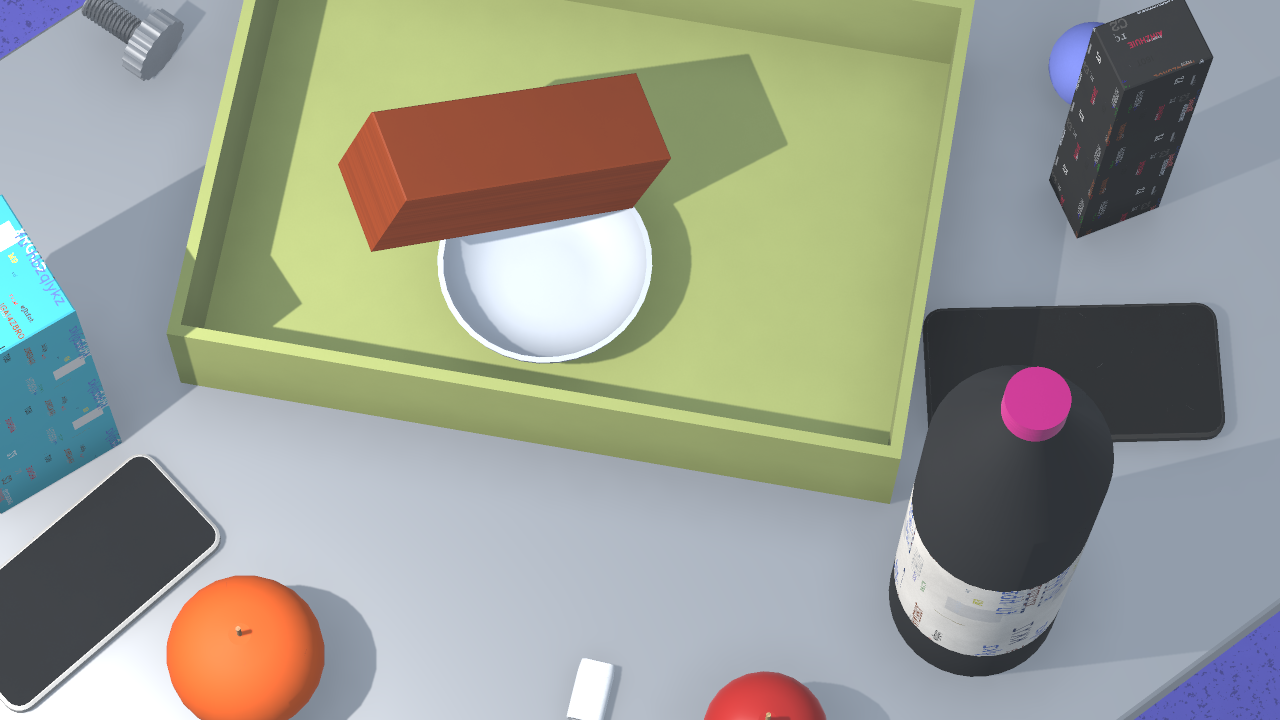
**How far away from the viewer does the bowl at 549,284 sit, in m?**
2.08 meters.

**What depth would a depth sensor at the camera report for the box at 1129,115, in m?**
1.95 meters.

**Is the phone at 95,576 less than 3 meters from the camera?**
Yes.

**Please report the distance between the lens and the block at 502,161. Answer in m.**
1.98 meters.

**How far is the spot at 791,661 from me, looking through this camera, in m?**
2.02 meters.

